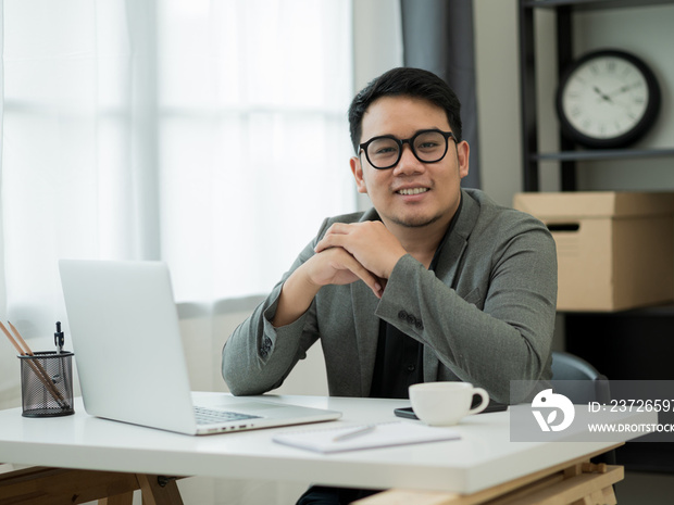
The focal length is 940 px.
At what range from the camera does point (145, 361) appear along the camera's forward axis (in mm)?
1348

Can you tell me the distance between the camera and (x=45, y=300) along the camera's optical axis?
204 centimetres

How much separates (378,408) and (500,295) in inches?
11.8

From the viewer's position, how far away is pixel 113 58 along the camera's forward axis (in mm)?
2204

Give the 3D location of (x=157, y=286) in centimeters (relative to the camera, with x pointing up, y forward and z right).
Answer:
(-5, 128, -25)

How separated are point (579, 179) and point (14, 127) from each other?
218 centimetres

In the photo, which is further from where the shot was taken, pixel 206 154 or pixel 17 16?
pixel 206 154

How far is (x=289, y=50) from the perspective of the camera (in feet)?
8.88

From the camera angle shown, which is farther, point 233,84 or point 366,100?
point 233,84

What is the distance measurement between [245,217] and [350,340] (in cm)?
79

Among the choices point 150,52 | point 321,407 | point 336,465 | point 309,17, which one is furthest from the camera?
point 309,17

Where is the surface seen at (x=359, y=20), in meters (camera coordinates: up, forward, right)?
(0.74, 2.99, 0.07)

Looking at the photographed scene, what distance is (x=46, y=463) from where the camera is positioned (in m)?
1.32

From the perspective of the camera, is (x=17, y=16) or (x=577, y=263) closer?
(x=17, y=16)

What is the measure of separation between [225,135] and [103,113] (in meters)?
0.40

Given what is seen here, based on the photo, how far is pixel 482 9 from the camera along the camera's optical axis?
354cm

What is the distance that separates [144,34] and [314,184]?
730 mm

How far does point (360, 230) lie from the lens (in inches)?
64.7

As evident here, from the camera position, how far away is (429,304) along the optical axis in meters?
1.50

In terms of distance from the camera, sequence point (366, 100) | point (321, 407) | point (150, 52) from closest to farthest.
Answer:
1. point (321, 407)
2. point (366, 100)
3. point (150, 52)

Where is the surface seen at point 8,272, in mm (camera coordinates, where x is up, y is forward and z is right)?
(-41, 1975, -689)

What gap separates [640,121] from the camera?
3.18 metres

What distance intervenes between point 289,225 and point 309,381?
465 millimetres
